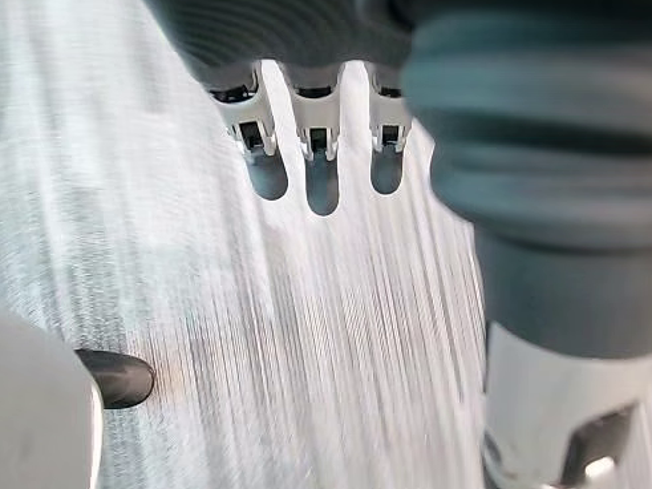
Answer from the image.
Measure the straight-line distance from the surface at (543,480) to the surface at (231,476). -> 0.559 metres.
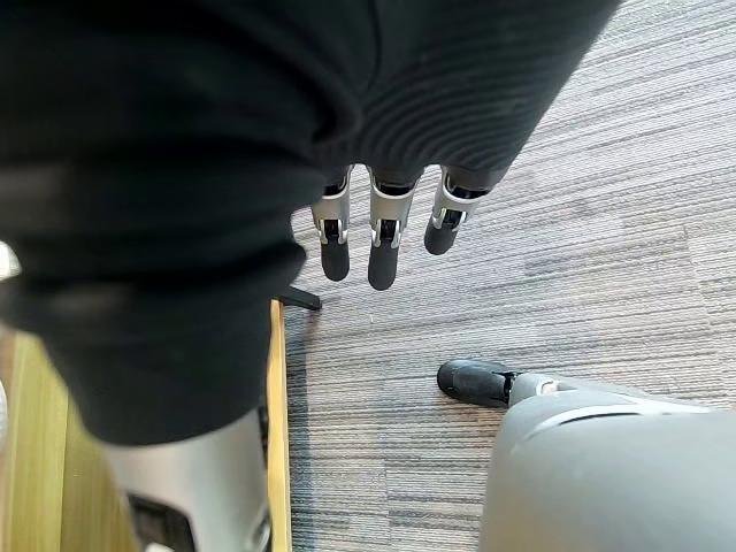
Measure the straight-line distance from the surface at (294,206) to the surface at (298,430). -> 0.649 metres.
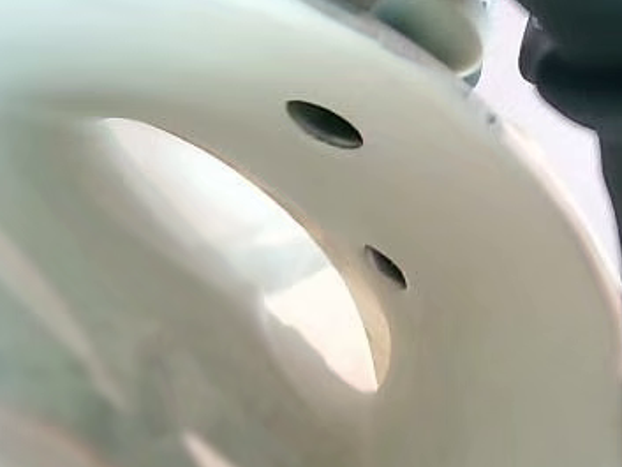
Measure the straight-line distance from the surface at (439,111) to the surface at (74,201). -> 0.112 metres.
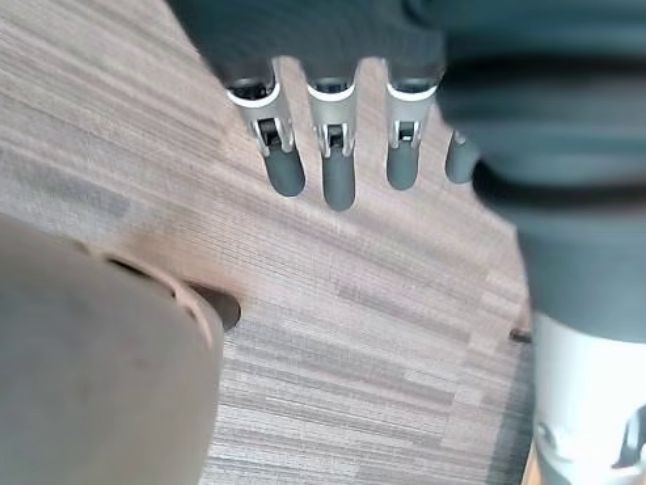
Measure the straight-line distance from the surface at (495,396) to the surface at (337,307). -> 0.424 metres.
